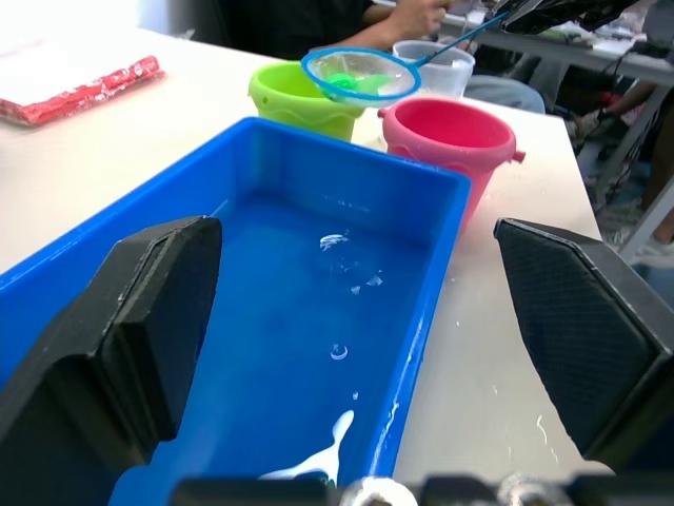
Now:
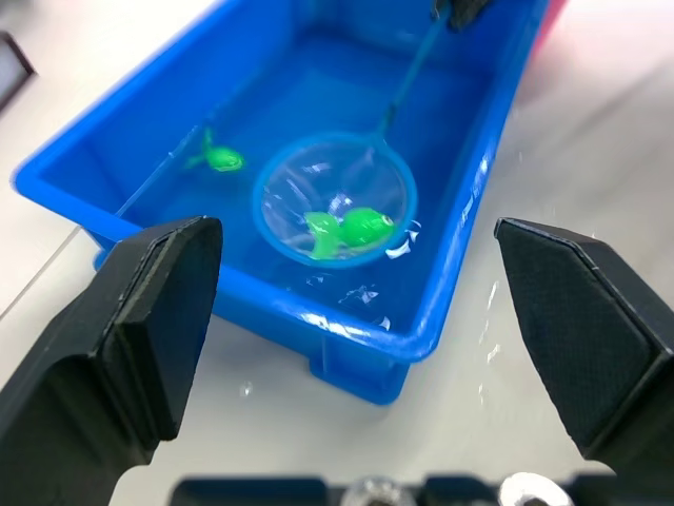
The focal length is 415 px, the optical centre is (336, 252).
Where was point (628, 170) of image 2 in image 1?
hidden
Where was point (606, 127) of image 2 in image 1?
hidden
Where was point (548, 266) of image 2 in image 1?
on the gripper
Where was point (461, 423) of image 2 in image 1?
out of view
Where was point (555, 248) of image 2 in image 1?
on the gripper
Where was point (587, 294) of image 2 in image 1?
on the gripper
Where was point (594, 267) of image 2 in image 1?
on the gripper
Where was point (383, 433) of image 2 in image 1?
out of view
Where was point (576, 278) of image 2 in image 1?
on the gripper
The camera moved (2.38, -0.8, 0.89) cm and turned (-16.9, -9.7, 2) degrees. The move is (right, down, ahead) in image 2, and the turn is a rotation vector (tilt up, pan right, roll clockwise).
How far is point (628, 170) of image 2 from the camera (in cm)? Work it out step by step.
Same point in image 1: hidden, so can't triangulate
Depth ≈ 31.3 cm
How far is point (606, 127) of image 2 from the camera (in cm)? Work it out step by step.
Same point in image 1: hidden, so can't triangulate
Depth ≈ 34.1 cm
